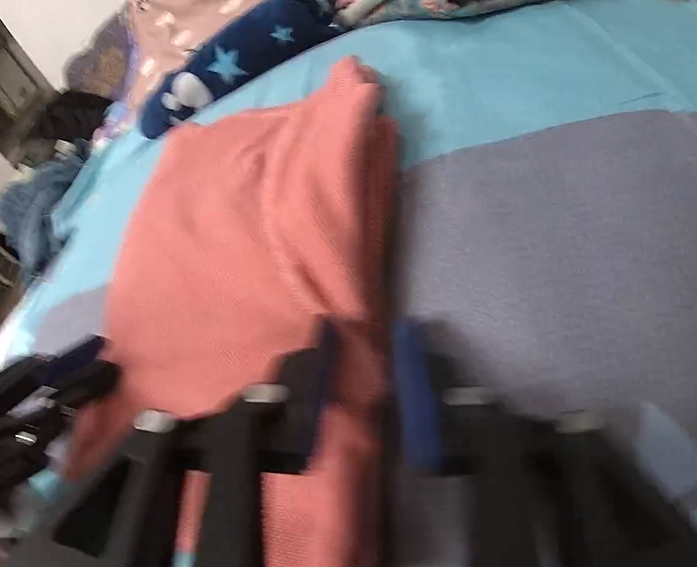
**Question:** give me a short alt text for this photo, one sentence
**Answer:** a gripper reaches over a folded coral cloth on a blue and grey bedsheet.

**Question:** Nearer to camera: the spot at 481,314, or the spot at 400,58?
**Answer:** The spot at 481,314

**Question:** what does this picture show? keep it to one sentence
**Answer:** it's a slightly blurry view of black gripper fingers over a folded coral piece of fabric on a blue and grey sheet, with a navy star-patterned item and other fabrics behind it.

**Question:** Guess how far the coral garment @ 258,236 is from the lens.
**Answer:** 158mm

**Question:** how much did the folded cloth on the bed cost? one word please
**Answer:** unknown

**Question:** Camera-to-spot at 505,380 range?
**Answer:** 102mm

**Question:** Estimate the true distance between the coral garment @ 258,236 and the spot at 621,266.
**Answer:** 145mm

